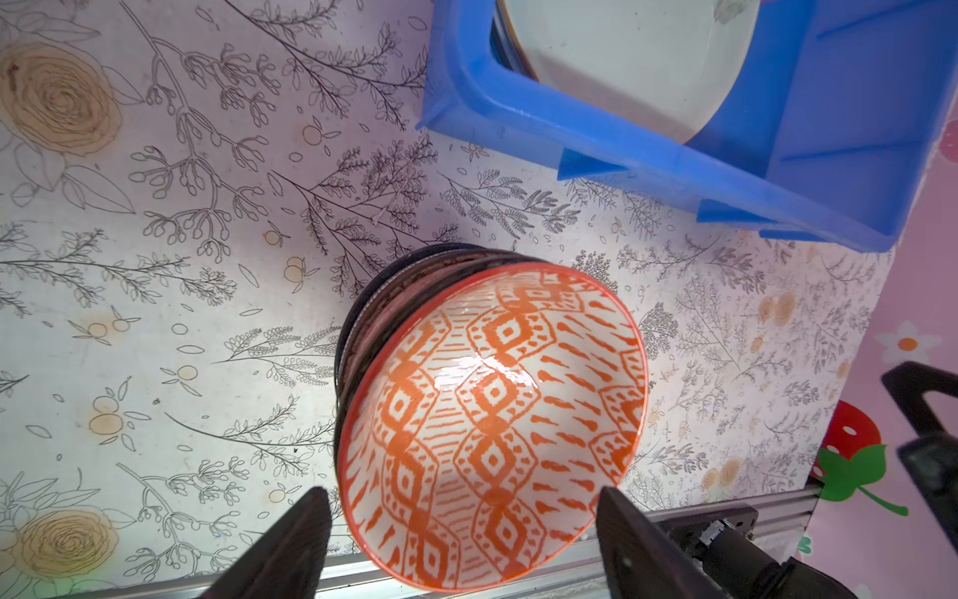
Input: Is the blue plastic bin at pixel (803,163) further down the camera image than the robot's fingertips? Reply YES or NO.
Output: NO.
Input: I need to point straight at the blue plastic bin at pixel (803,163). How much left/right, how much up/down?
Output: Right 303 mm / up 67 mm.
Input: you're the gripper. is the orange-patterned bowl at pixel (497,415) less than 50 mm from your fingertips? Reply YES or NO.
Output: NO.
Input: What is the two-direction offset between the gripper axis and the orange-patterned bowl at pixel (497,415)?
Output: Right 17 mm / down 29 mm.
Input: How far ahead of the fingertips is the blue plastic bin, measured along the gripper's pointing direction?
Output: Approx. 256 mm.
